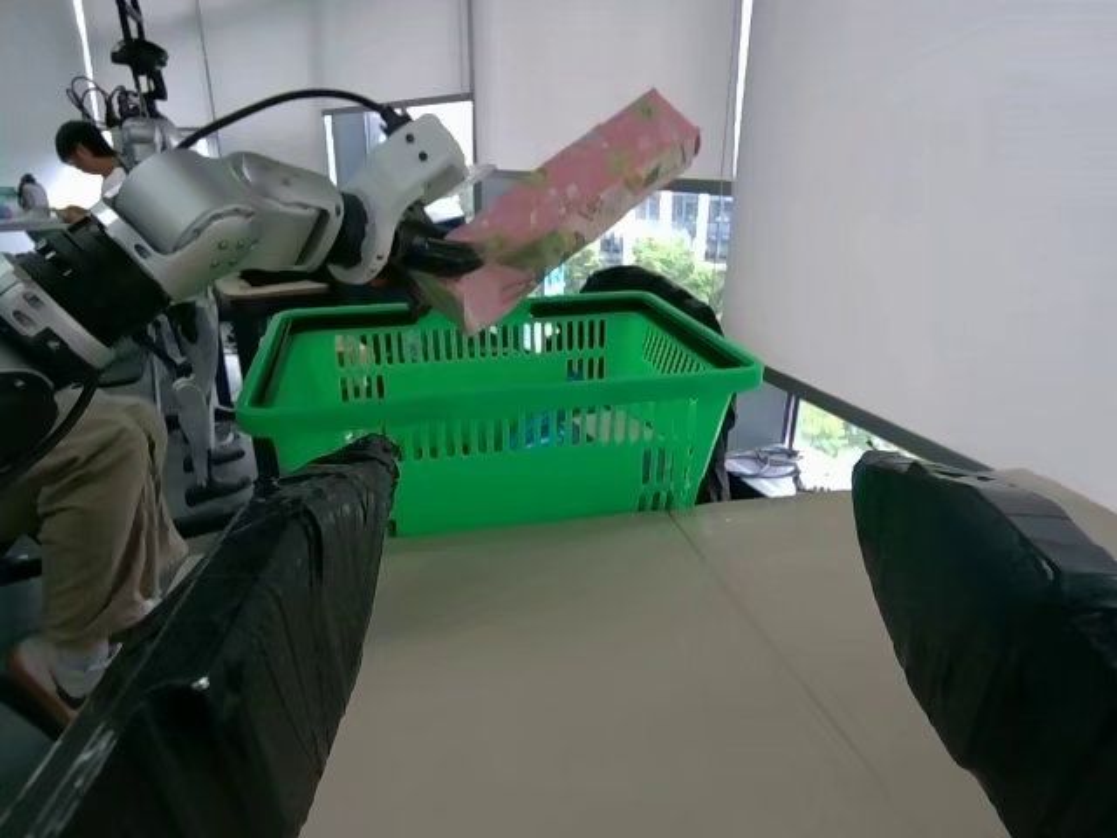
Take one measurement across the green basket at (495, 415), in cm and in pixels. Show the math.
Physical span ≈ 35.1 cm
Edges: (245, 428), (728, 403)
Span in pixels = √((728 - 245)² + (428 - 403)²) = 484 px
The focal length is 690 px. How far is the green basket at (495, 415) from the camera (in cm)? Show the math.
Depth = focal length · physical span / span in pixels = 690 · 35.1 / 484 = 50.0 cm
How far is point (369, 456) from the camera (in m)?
0.097
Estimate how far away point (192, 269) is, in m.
0.344
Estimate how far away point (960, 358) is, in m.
0.819
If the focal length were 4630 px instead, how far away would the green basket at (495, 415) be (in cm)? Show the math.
Depth = focal length · physical span / span in pixels = 4630 · 35.1 / 484 = 335.8 cm
